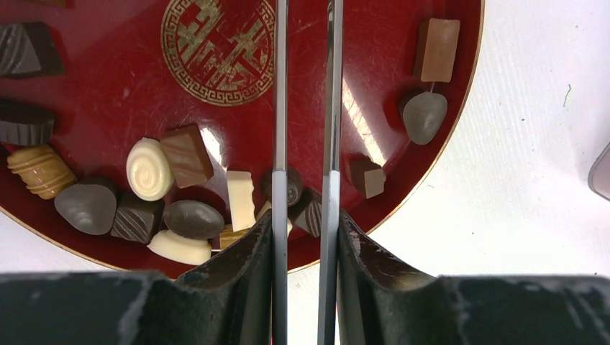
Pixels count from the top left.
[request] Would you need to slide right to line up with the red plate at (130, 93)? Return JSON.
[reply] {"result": false}
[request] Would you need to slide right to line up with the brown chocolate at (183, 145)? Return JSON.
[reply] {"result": false}
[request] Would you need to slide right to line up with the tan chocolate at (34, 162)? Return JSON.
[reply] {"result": false}
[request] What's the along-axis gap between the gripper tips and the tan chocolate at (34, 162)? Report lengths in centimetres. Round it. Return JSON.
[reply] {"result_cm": 3}
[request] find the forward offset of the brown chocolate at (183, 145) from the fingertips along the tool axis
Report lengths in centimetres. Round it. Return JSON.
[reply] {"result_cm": 5}
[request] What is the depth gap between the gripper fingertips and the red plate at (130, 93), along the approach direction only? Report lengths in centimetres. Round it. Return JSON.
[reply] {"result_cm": 7}
